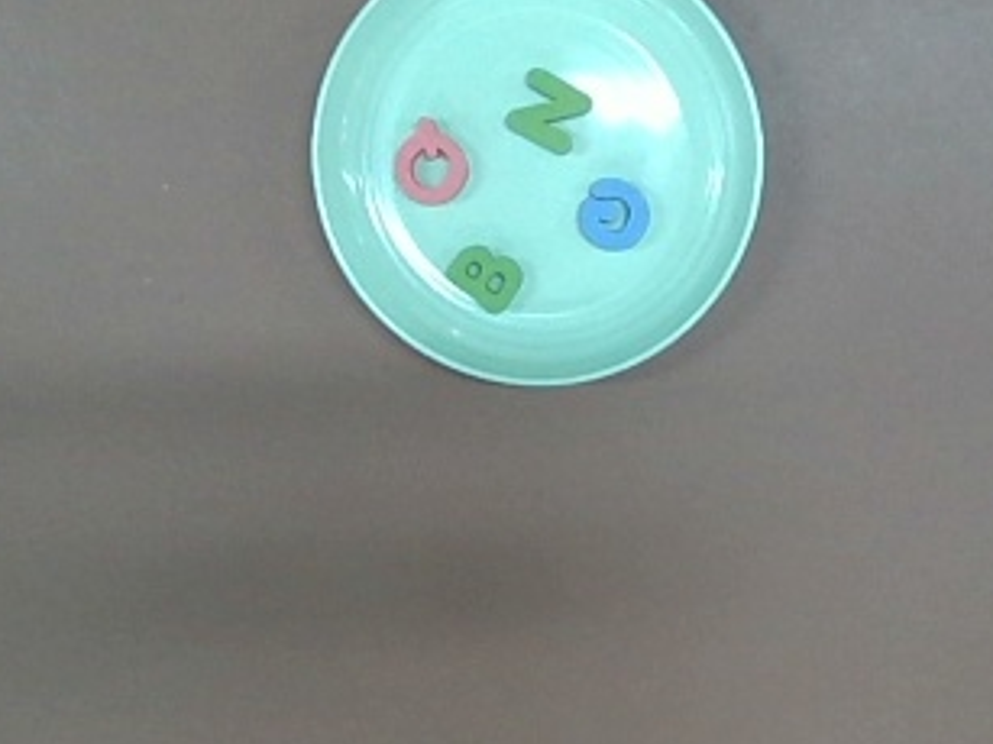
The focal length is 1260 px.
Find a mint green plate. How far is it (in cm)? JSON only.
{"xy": [538, 134], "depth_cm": 56.7}
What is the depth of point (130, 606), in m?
0.615
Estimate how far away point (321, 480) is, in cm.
60.1
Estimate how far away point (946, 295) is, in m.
0.579
